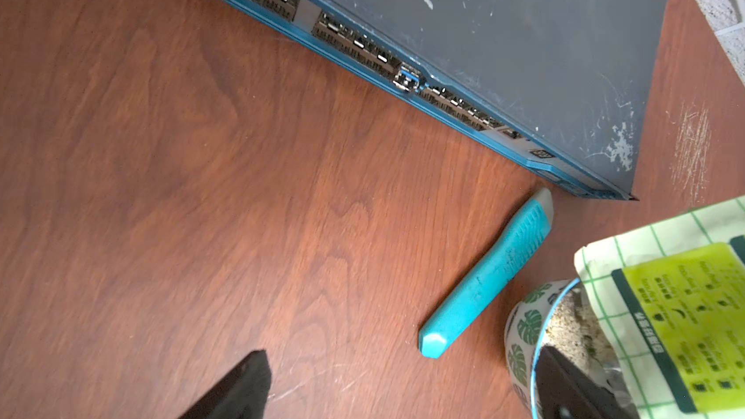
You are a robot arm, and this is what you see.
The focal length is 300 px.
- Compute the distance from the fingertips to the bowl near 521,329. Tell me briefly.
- Estimated at 5.8 in.
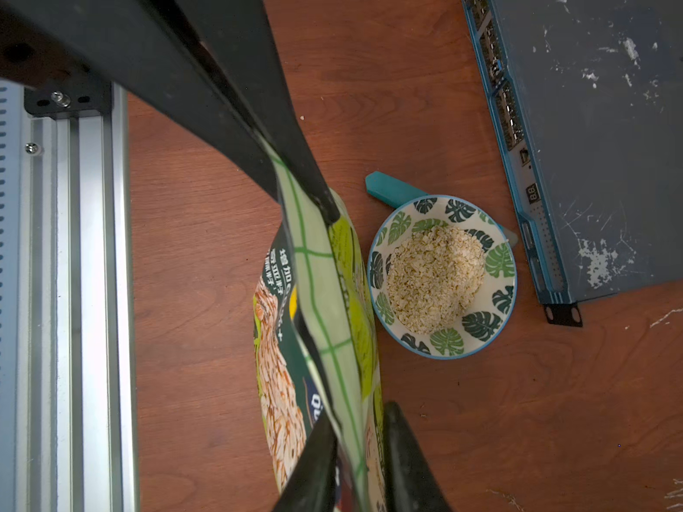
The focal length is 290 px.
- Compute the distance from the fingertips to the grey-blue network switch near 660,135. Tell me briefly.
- Estimated at 15.1 in.
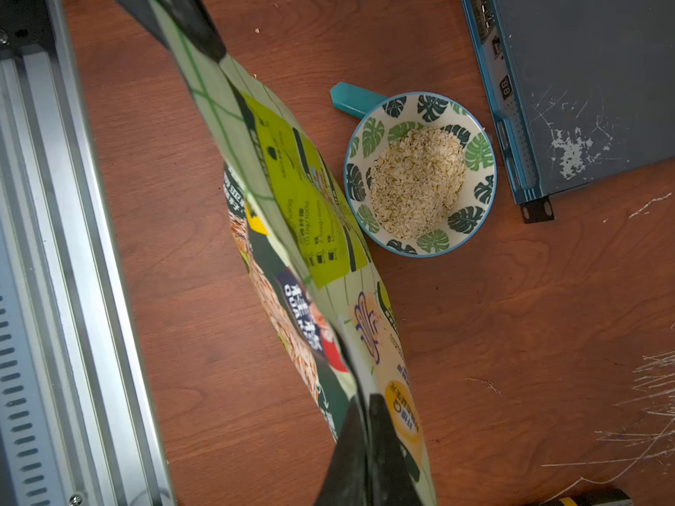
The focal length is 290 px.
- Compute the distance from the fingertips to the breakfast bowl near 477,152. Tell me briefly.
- Estimated at 8.6 in.
